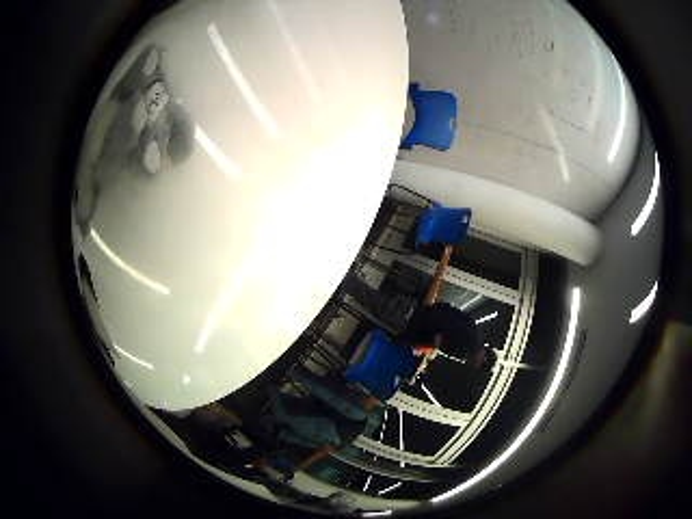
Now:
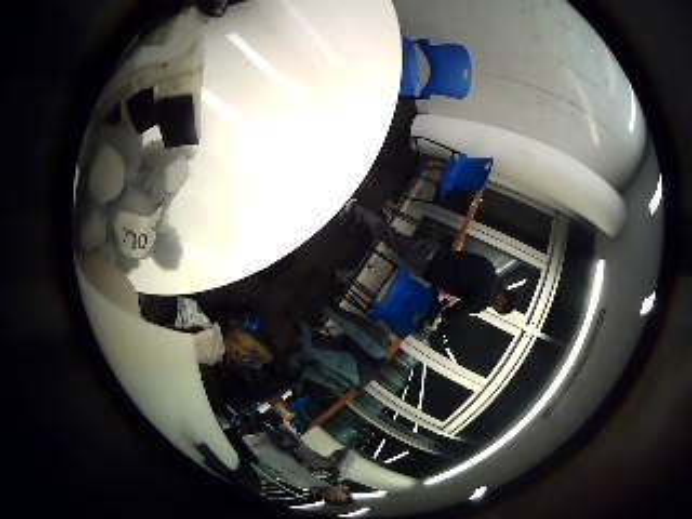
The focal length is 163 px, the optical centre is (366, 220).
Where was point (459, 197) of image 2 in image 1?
[431, 245]
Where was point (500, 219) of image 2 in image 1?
[467, 258]
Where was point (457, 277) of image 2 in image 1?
[438, 338]
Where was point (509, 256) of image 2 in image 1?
[480, 296]
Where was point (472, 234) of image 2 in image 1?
[442, 278]
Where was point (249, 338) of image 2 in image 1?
[216, 405]
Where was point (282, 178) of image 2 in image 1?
[236, 310]
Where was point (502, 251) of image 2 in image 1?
[474, 293]
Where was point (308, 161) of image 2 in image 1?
[275, 276]
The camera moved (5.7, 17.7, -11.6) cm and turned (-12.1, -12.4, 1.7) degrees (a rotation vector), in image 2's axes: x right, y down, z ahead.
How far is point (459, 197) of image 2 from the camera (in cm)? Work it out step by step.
In image 1: (431, 245)
Lens distortion: too large to triangulate
Depth ≈ 284.3 cm
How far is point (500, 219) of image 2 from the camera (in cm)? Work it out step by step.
In image 1: (467, 258)
Lens distortion: too large to triangulate
Depth ≈ 260.9 cm
